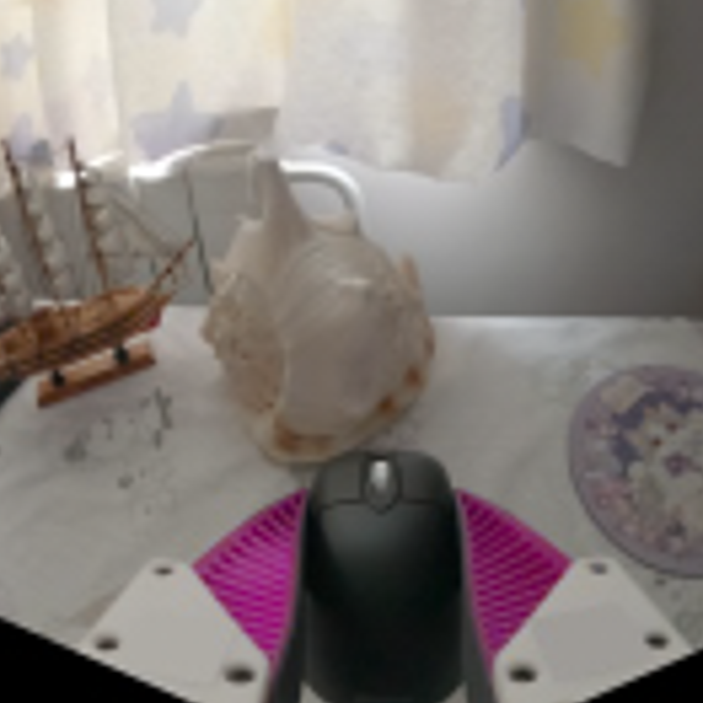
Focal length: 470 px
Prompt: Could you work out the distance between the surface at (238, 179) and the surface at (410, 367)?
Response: 0.342 m

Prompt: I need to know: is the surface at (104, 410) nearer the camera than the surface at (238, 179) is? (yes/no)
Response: yes

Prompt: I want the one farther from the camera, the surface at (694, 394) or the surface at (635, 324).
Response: the surface at (635, 324)

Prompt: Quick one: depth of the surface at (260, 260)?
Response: 0.323 m

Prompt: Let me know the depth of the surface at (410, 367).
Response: 0.394 m

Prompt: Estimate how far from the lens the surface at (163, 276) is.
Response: 0.396 m

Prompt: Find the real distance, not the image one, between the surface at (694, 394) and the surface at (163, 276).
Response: 0.509 m

